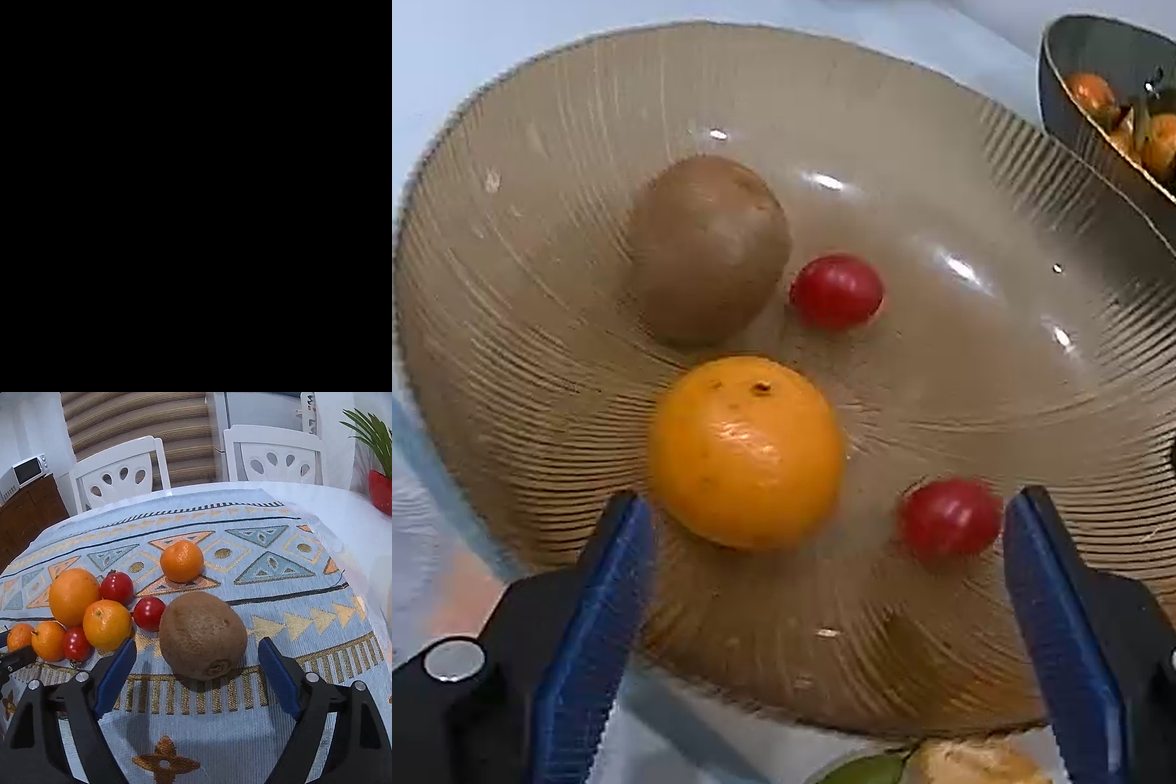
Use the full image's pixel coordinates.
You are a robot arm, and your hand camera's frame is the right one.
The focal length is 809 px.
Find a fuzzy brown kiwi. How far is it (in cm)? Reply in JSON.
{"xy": [706, 249], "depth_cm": 25.3}
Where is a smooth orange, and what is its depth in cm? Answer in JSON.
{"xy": [745, 452], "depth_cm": 20.9}
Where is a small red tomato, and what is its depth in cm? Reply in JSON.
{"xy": [947, 518], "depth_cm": 23.9}
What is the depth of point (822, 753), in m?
0.20
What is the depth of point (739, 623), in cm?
21.3
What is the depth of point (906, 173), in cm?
34.0
